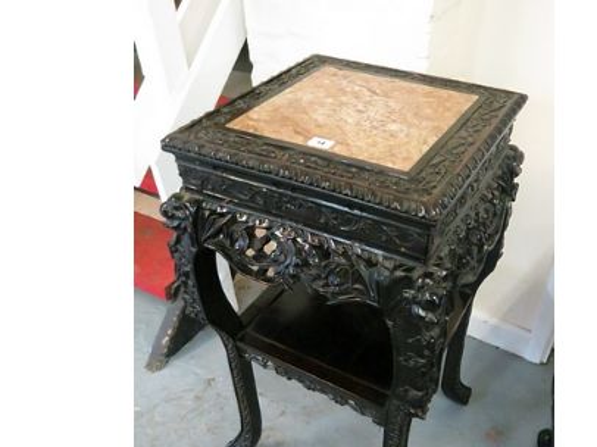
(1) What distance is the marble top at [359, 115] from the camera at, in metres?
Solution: Maybe 1.031 m.
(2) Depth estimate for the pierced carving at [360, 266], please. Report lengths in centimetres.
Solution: Maybe 93.1 cm.
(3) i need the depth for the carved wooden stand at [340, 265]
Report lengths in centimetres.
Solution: Approximately 94.3 cm.
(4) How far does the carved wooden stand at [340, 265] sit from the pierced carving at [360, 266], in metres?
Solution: About 0.028 m apart.
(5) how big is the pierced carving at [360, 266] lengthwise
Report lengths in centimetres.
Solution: I'd say 39.0 cm.
